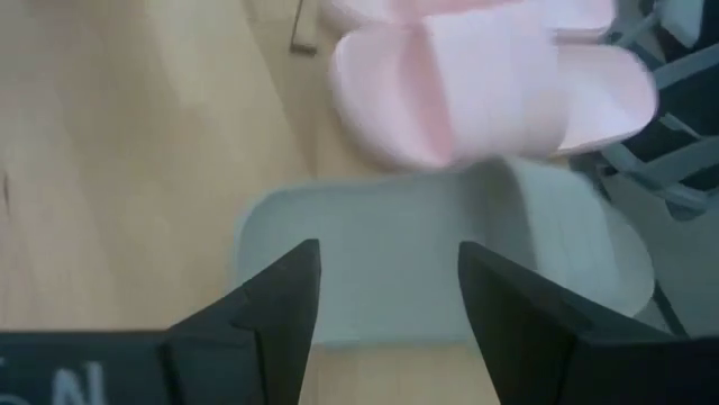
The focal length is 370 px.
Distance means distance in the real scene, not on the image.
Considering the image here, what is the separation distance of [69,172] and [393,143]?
287 millimetres

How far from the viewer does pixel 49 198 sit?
30.0 centimetres

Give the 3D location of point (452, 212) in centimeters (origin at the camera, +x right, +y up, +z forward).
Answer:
(5.3, -0.6, 20.3)

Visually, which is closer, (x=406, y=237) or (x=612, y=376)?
(x=612, y=376)

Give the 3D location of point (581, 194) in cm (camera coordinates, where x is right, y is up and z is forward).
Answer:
(12.3, 0.4, 19.7)

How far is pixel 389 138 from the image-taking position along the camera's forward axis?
0.211 metres

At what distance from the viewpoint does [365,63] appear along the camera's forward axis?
0.215 meters

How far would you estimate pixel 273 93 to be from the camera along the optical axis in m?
0.388

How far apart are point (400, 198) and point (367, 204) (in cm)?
2.0

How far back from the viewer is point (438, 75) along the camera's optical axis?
0.201 meters

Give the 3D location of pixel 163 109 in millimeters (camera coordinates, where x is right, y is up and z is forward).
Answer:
(-187, 89, 349)

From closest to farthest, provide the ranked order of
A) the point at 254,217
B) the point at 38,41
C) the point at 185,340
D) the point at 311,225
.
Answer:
the point at 185,340, the point at 254,217, the point at 311,225, the point at 38,41

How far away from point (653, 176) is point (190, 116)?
1307 mm

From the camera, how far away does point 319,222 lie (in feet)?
0.651

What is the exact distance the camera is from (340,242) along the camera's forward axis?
20.5 centimetres

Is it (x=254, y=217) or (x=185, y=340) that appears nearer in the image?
(x=185, y=340)

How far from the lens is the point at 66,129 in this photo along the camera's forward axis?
0.318 m

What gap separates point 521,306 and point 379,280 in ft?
0.447

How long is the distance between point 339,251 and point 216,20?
0.328m

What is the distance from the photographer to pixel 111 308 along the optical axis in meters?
0.291

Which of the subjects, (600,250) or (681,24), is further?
(681,24)

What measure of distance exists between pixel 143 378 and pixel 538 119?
0.223 m

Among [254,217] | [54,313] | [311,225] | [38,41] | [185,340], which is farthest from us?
[38,41]
